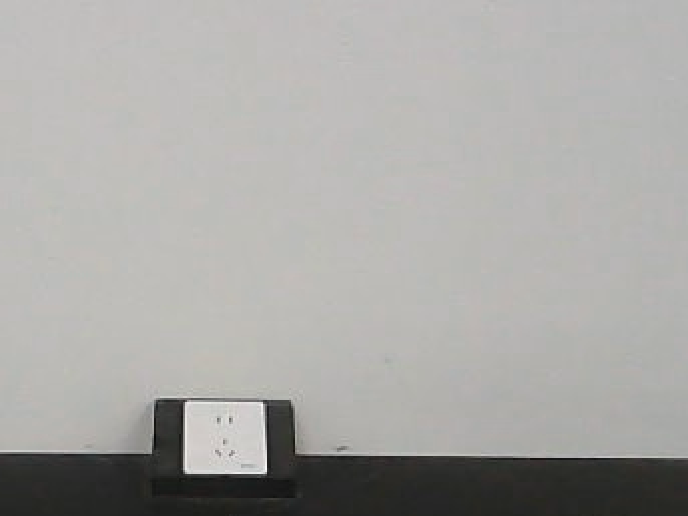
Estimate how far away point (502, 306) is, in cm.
100.8
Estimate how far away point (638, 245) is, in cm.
98.7
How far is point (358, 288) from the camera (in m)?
0.998
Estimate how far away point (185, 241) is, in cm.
98.6
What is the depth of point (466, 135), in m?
0.939
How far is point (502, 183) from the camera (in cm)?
95.9
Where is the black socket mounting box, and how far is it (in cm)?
(281, 480), 99.0 cm
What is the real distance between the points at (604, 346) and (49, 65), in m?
0.636
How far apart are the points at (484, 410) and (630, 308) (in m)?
0.182
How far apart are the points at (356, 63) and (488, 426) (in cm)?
41.4
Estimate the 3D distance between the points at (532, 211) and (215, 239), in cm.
31.8
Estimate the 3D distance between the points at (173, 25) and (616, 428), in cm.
64.0
